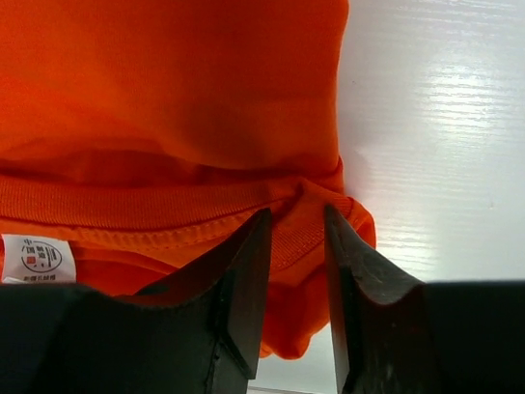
### Within the frame, could more equal-width items be lined up side by side to the right of the small white tag at [35, 260] than to its left?
1. no
2. yes
2

### Splitting the photo into two halves along a vertical line through the gripper, is the small white tag at [35, 260] missing from the right or left part?
1. right
2. left
1

### Assuming grippers parked at each side edge of the image and the closer one picks things up, will the left gripper pick up the orange t-shirt at [170, 58]?
1. no
2. yes
2

### If this photo were flipped top-to-bottom, on which side would the orange t-shirt at [170, 58] appear, left or right?
1. left
2. right
1

